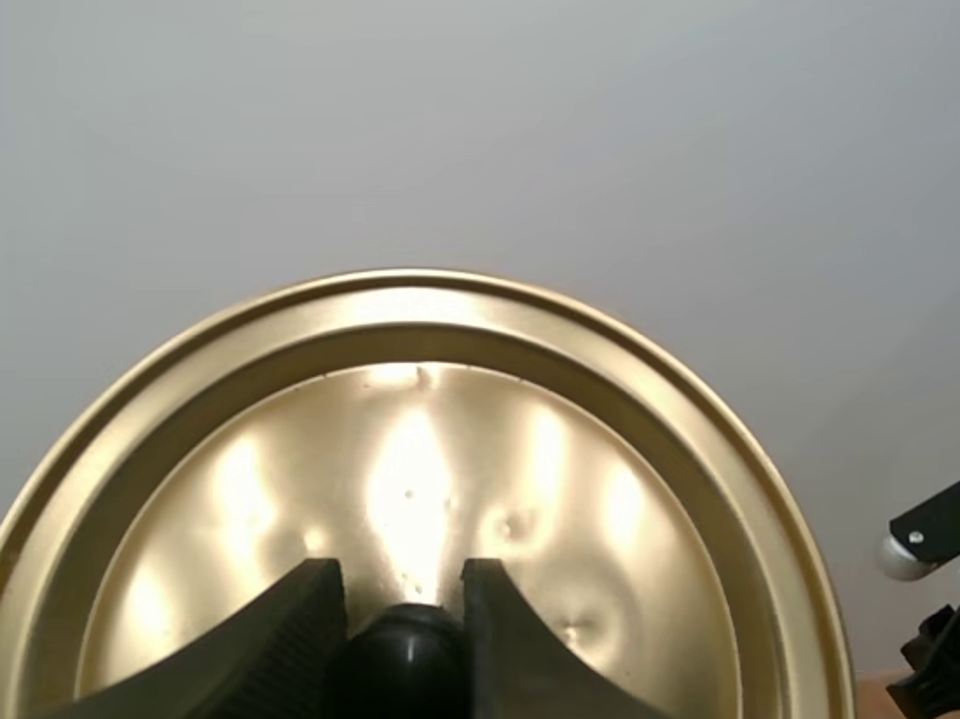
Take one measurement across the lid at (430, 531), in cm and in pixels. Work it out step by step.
Real size ≈ 16.1 cm
Edges: (25, 488), (825, 574)
Apparent size = √((825 − 25)² + (574 − 488)²) = 805 px
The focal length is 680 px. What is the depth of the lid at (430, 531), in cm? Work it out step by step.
Distance = focal length × real size / apparent size = 680 × 16.1 / 805 = 13.6 cm
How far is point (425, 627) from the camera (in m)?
0.116
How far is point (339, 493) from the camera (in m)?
0.145
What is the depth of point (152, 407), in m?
0.142
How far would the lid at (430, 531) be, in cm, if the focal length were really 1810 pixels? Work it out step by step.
Distance = focal length × real size / apparent size = 1810 × 16.1 / 805 = 36.2 cm
